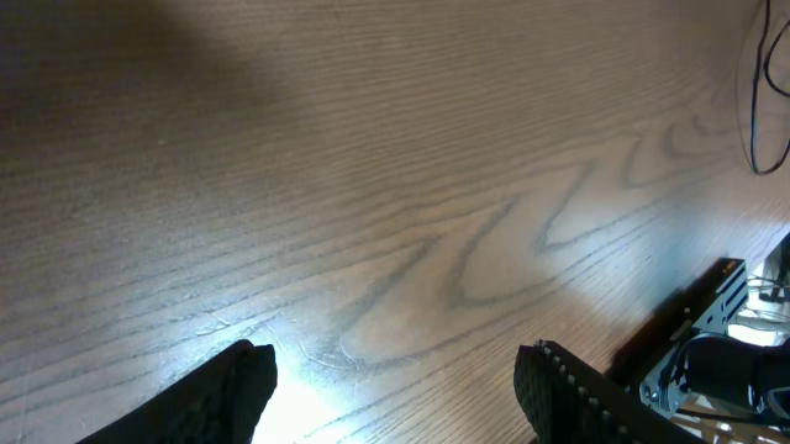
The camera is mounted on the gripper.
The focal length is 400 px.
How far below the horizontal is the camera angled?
about 58 degrees
